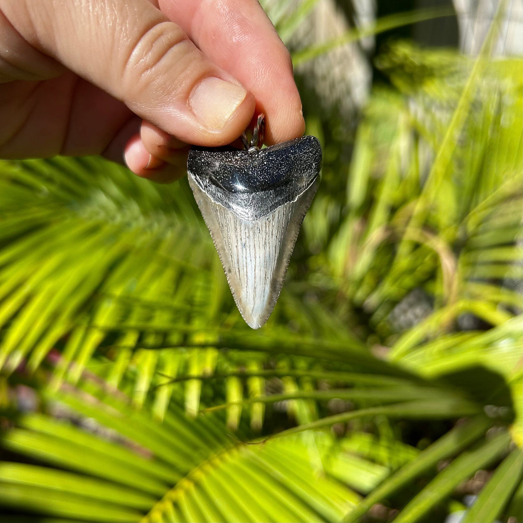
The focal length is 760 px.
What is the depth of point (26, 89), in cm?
23.5
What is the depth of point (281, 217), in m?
0.182
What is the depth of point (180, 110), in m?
0.193
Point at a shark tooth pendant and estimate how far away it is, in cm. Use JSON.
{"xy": [255, 212], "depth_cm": 17.9}
